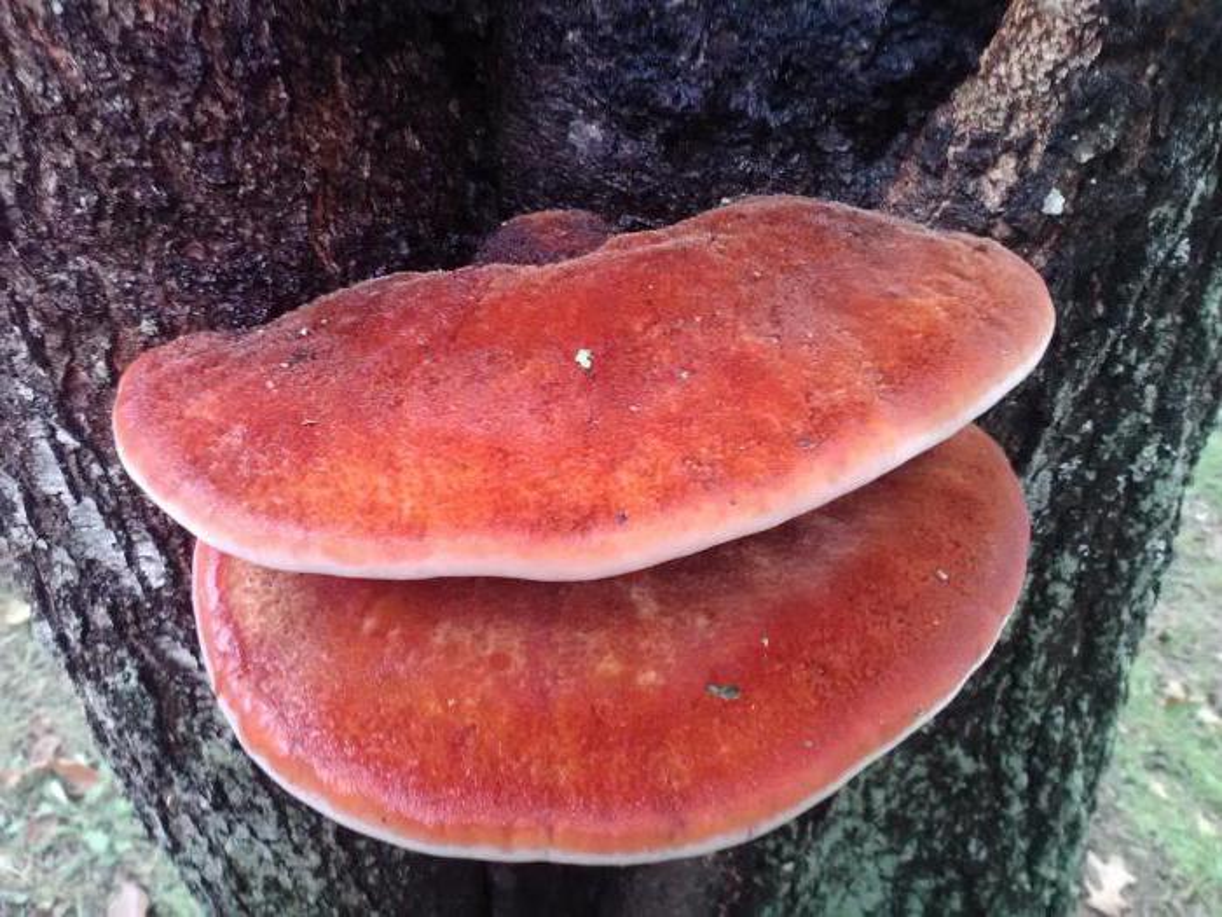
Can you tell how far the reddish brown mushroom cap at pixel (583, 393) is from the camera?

33.3cm

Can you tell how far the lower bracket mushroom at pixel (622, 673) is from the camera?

36.2cm

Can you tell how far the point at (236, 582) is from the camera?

40.3cm

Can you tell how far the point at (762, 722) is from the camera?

35.9cm

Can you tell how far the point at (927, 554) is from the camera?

39.6cm

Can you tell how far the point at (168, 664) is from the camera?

49.5cm

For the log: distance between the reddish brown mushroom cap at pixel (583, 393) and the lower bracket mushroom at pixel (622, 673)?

8.1cm

